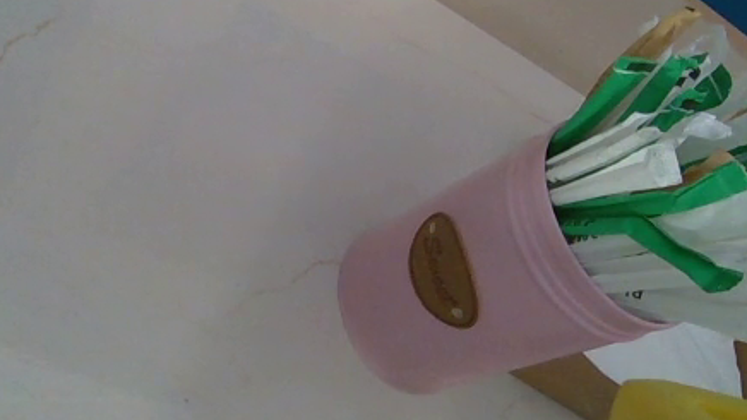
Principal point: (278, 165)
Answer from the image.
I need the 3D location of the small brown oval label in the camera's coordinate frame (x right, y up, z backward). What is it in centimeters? (7.9, -4.7, -33.2)
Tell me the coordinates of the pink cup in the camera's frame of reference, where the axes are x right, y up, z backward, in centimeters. (9.5, -3.4, -30.9)
